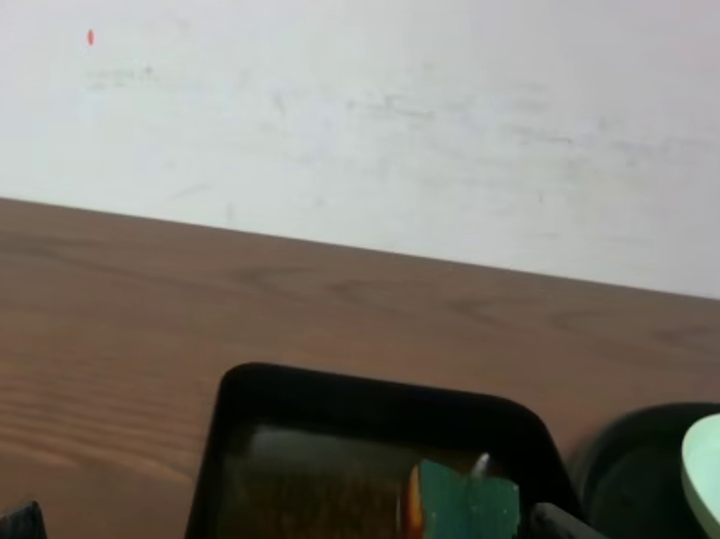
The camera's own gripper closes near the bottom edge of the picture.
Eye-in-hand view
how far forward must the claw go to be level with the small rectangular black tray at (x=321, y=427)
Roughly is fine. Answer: 22 cm.
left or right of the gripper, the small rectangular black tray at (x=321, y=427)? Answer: Right.
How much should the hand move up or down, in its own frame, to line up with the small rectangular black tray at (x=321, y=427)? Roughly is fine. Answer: 14 cm down.
